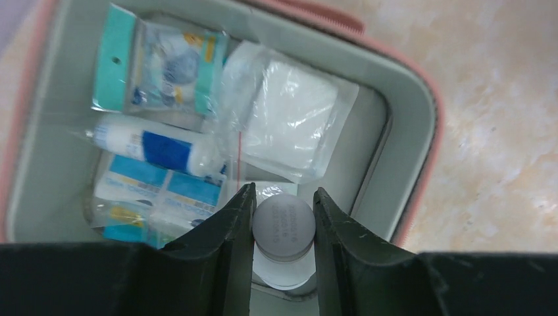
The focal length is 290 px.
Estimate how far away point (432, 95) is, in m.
0.174
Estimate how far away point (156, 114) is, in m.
0.227
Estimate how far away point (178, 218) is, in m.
0.222
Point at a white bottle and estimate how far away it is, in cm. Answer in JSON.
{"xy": [181, 149], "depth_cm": 19.5}
